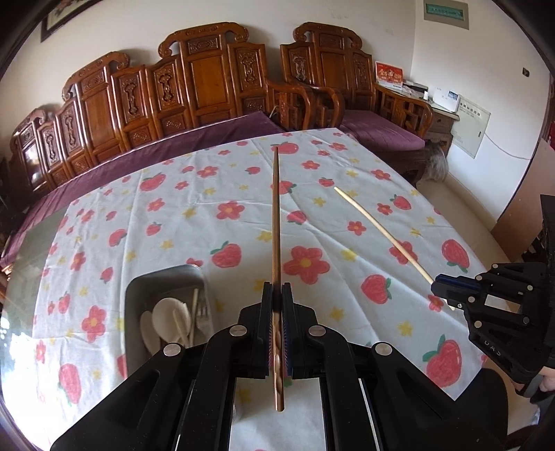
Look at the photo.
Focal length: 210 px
The point at (x=258, y=96) is further than the point at (x=188, y=296) by how much? Tell me briefly.

77.5 cm, approximately.

In the actual world, the point at (x=152, y=279) is how far from the point at (x=343, y=128)? Tell me briefly.

Somewhere around 97.6 cm.

Guess how far the point at (x=237, y=357) is from the lens. Tell me briefly.

Roughly 6.9 cm from the viewpoint.

What's the depth of the point at (x=343, y=128) in this frame? Tell me briefly.

88.2 cm from the camera.

Which object, the point at (x=436, y=247) or the point at (x=152, y=279), has more distance to the camera? Answer in a sentence.

The point at (x=436, y=247) is more distant.

Looking at this photo, what's the depth of the point at (x=358, y=145)? Tell me briefly.

60.0 cm or so.

